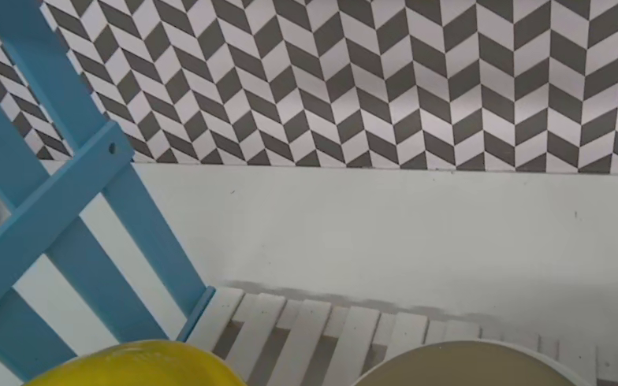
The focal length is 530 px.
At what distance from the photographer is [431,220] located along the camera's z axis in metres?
0.39

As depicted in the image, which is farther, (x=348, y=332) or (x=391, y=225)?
(x=391, y=225)

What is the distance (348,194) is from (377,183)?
0.03 m

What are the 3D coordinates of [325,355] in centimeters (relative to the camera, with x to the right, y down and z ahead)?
(1.2, 8.7, 31.5)

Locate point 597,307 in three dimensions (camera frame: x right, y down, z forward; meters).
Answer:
(0.176, 0.065, 0.305)

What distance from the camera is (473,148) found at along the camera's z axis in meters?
0.40

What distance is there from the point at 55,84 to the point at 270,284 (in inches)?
7.40

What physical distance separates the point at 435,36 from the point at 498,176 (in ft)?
0.40

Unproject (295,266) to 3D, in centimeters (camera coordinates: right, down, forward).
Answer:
(-0.6, 4.8, 38.5)

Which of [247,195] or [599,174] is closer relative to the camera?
[599,174]

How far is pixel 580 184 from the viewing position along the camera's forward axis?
37.7 centimetres

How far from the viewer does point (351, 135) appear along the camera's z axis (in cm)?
42.4

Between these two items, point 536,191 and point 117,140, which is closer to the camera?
point 117,140

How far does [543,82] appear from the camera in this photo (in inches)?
13.57

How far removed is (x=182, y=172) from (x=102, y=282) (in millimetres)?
214

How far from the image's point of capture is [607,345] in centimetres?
28.7

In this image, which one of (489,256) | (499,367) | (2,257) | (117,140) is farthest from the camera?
(489,256)

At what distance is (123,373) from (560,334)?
0.761 feet

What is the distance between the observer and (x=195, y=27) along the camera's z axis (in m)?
0.41

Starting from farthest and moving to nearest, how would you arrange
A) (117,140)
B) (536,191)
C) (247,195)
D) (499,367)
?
(247,195) → (536,191) → (117,140) → (499,367)

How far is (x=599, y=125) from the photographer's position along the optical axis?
0.35 m

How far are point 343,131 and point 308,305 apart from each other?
14.0 centimetres

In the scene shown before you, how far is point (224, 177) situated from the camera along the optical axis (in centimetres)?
47.1
